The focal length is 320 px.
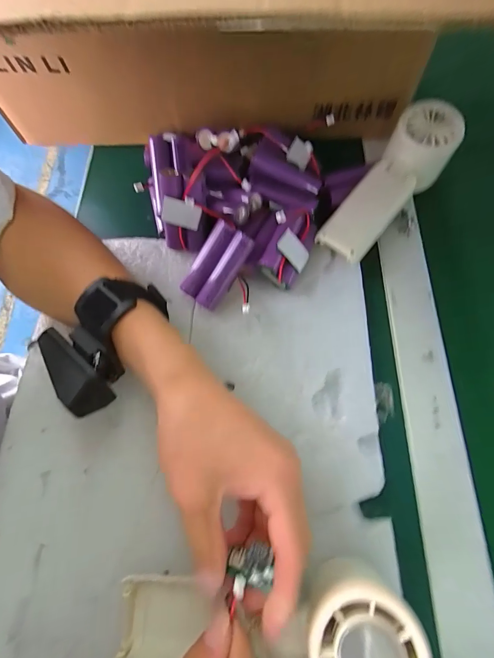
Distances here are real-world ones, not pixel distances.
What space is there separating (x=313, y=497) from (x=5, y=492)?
0.216 meters

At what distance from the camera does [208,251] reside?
0.262 meters

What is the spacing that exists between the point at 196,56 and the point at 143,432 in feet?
0.939

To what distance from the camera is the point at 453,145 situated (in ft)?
0.904

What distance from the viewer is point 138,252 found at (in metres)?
0.296

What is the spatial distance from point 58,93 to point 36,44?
0.159ft

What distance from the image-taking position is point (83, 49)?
0.253 m

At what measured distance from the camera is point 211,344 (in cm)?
26.4

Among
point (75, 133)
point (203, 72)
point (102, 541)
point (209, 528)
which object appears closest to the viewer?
point (209, 528)

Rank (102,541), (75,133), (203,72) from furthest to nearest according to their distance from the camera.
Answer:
(75,133) > (203,72) > (102,541)

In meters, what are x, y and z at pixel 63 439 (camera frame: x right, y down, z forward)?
(-0.137, 0.083, 0.239)

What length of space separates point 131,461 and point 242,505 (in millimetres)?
90

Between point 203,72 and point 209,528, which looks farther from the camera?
point 203,72

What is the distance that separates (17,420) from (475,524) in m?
0.342

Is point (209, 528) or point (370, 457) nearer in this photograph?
point (209, 528)

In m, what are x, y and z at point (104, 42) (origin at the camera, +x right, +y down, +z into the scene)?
(-0.108, -0.217, 0.242)

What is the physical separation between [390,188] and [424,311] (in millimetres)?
116

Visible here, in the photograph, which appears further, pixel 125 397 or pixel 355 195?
pixel 355 195

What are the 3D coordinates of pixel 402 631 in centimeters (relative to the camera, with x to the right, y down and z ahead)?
(7.5, 14.5, 15.3)

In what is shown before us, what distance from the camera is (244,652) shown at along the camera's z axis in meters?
0.157

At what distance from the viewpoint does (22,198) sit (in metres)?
0.240

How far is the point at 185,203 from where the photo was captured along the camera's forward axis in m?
0.255

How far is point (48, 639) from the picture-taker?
198 millimetres
